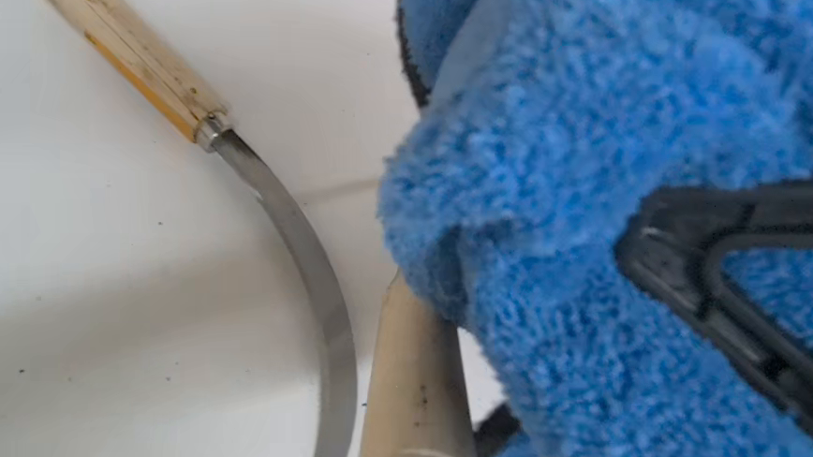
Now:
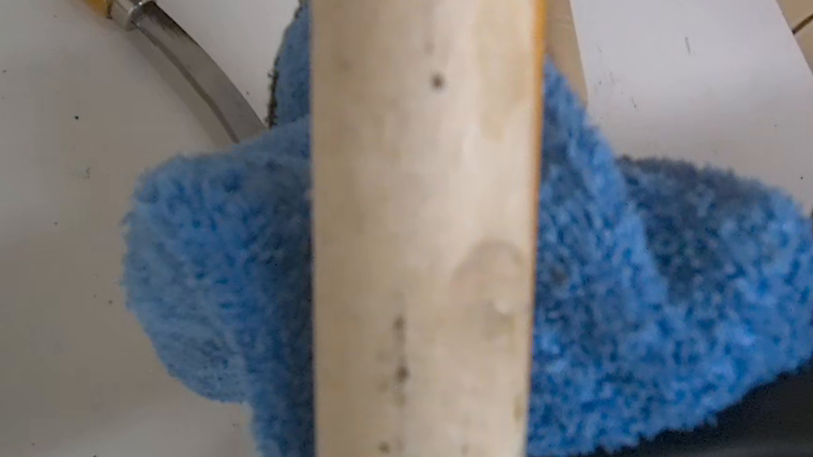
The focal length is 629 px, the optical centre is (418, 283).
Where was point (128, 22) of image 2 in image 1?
[209, 146]
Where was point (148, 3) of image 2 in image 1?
[227, 131]
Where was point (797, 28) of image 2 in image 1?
out of view
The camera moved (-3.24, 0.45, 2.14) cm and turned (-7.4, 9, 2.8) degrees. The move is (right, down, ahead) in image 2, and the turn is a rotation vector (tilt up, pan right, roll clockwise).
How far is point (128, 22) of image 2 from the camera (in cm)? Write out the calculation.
Same point in image 1: (209, 146)
Lens distortion: small, but non-square pixels can throw off triangulation
Depth ≈ 23.5 cm
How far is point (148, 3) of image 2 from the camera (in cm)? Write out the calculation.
Same point in image 1: (227, 131)
Lens distortion: small, but non-square pixels can throw off triangulation
Depth ≈ 24.0 cm
